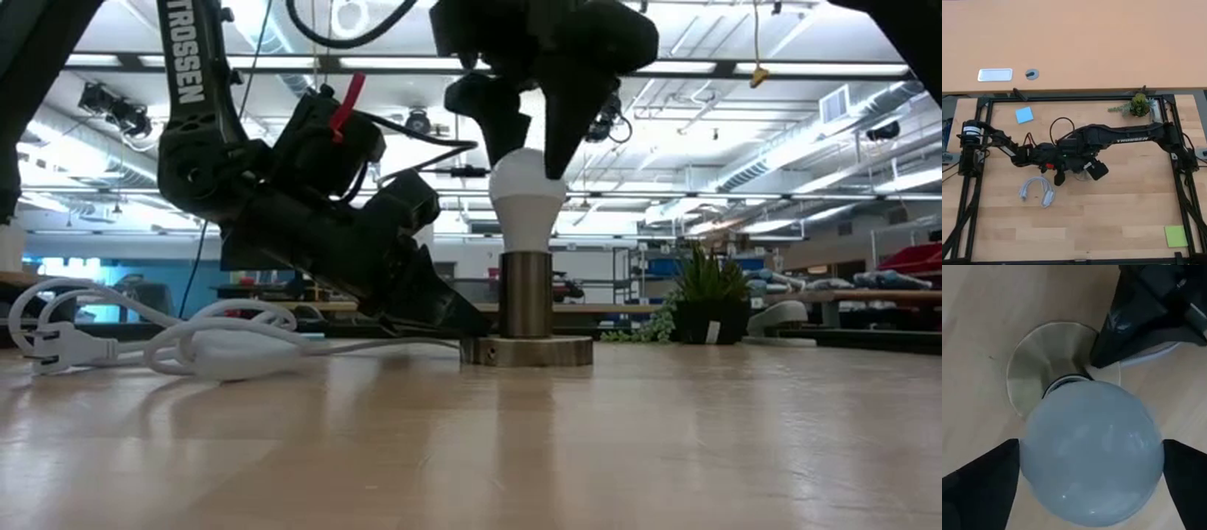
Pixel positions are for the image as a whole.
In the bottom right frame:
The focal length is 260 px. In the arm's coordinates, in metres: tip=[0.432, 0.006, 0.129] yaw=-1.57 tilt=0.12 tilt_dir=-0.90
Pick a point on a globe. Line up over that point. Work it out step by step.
Globe: pixel (1091, 454)
Spot straight below the gripper: (1090, 447)
Error right in the image ≈ -0.002 m
Error up in the image ≈ 0.003 m
Image right, in the arm's axes = (cos(yaw), sin(yaw)) = (cos(-1.57), sin(-1.57)) = (0.001, -1.000)
Image up, in the arm's axes = (-sin(yaw), cos(yaw)) = (1.000, 0.001)
Move = error right × image right + error up × image up = -0.002 × (0.001, -1.000) + 0.003 × (1.000, 0.001) = (0.003, 0.002) m
Goal = tip + move = (0.432, 0.006) + (0.003, 0.002) = (0.435, 0.008) m
Length of the move = √(0.003² + 0.002²) = 0.004 m
Lined up already (within 0.02 m)? 0.004 < 0.02, so yes
